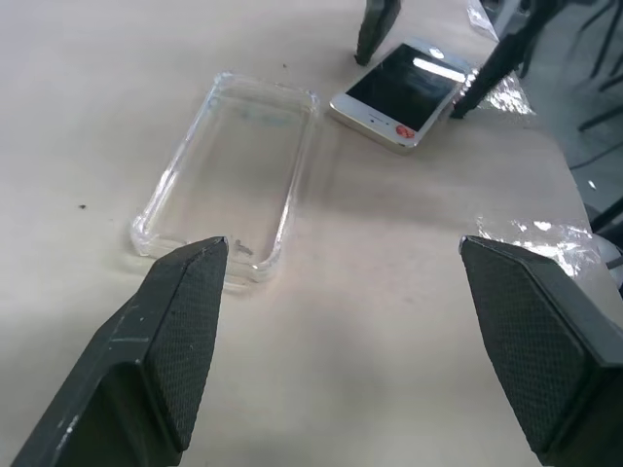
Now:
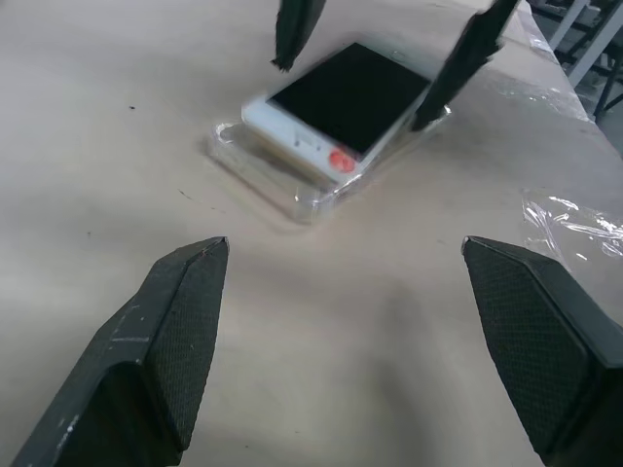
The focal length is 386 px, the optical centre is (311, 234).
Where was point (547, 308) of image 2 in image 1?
on the gripper
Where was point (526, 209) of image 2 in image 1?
hidden
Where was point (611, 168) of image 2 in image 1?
[561, 176]
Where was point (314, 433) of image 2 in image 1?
out of view
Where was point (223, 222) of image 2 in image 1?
hidden
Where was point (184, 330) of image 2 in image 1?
on the gripper
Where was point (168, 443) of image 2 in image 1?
on the gripper
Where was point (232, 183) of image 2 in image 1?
hidden
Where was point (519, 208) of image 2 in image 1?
hidden
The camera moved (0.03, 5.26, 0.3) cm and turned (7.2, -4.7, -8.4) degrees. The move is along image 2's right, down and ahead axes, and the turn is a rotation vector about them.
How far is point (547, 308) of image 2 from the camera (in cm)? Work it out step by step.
Match in image 1: it moves with the camera, so can't triangulate
Estimated depth ~ 6.6 cm
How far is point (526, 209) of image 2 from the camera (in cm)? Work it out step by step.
Match in image 1: hidden, so can't triangulate
Estimated depth ~ 17.0 cm
